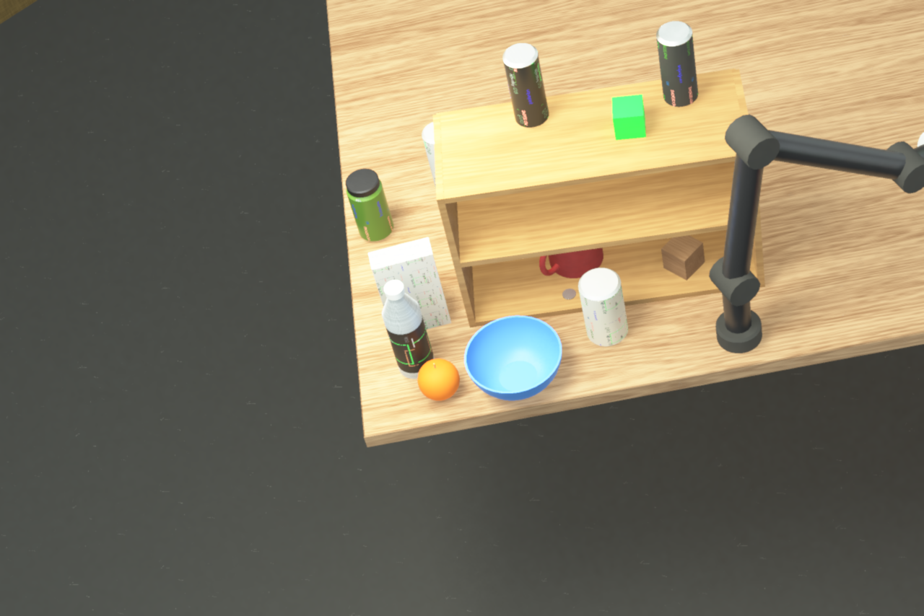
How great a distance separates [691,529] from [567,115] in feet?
3.683

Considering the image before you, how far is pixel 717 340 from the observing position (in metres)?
2.898

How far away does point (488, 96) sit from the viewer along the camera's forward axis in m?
3.351

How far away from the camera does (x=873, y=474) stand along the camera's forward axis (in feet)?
12.006

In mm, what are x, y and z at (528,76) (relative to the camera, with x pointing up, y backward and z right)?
(344, -2758, 99)

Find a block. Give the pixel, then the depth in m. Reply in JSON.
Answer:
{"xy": [683, 256], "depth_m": 2.955}

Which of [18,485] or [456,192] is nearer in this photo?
[456,192]

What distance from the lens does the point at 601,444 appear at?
3.815 metres

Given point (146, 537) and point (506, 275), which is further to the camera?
point (146, 537)

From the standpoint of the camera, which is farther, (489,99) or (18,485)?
(18,485)

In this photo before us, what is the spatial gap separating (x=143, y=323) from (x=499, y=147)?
5.389 feet

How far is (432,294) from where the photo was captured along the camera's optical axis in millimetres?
2963

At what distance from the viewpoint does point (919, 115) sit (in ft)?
10.313

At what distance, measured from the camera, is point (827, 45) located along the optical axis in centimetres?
328.9

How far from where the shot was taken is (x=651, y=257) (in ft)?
9.931

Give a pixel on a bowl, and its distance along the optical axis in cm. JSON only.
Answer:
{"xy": [513, 357], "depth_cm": 295.0}

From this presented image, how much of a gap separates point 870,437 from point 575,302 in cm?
99.9

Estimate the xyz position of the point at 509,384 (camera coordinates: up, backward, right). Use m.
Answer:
(-0.120, -2.919, 0.074)

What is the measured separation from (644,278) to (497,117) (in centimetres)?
36.8
